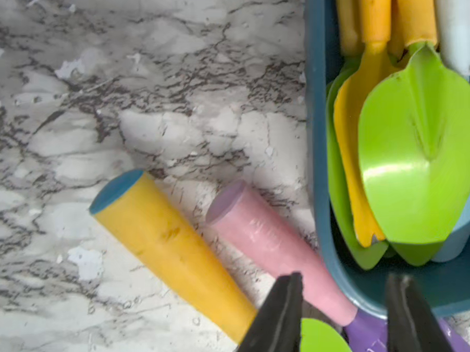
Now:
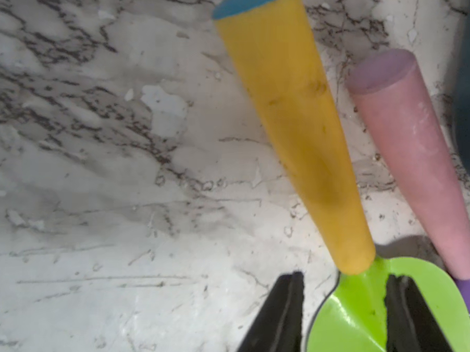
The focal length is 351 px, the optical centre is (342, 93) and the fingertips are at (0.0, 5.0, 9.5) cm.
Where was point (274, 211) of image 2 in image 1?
[182, 310]
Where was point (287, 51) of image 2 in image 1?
[138, 221]
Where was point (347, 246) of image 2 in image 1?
[232, 326]
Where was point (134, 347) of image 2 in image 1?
out of view
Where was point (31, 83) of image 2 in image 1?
out of view
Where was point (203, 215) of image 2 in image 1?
[128, 326]
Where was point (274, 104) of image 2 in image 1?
[141, 253]
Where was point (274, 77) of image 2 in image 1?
[135, 238]
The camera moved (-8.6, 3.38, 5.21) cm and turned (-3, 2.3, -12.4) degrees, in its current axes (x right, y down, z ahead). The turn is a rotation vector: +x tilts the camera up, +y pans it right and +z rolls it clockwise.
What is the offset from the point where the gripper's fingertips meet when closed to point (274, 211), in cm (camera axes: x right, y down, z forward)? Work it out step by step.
Same point in image 1: (182, 310)
Lens distortion: small
Without the rotation = (182, 310) rotated by (3, -2.3, 12.4) degrees = (128, 250)
Shift in x = 128 - 274 = -146 px
Pixels from centre = 128 - 342 = -214 px
Depth = (focal length · move right - pixels from centre · move ahead) / shift = (351 · (-8.6) - (-214) · 5.21) / (-146) = (-3018.6 - (-1114.94)) / (-146) = -1903.66 / (-146) = 13.0 cm
Right of the camera ≈ -2.5 cm
Down from the camera ≈ 4.1 cm
Offset = (right, down, depth) - fingertips = (-2.5, 4.1, 13.0) - (0.0, 5.0, 9.5) = (-2.5, -0.9, 3.5) cm
Is that point where the fingertips would close? no
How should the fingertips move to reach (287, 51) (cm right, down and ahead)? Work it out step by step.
Same point in image 1: (138, 221)
Lens distortion: small
Without the rotation = (138, 221) rotated by (3, -2.3, 12.4) degrees = (101, 155)
Shift in x = 101 - 287 = -186 px
Pixels from centre = 101 - 342 = -241 px
Depth = (focal length · move right - pixels from centre · move ahead) / shift = (351 · (-8.6) - (-241) · 5.21) / (-186) = (-3018.6 - (-1255.61)) / (-186) = -1762.99 / (-186) = 9.5 cm
Right of the camera = (x - centre x) · depth / focal length = (287 - 342) · 9.5 / 351 = -1.5 cm
Down from the camera = (y - centre y) · depth / focal length = (51 - 93) · 9.5 / 351 = -1.1 cm
Offset = (right, down, depth) - fingertips = (-1.5, -1.1, 9.5) - (0.0, 5.0, 9.5) = (-1.5, -6.1, 0.0) cm
Is that point where the fingertips would close? no
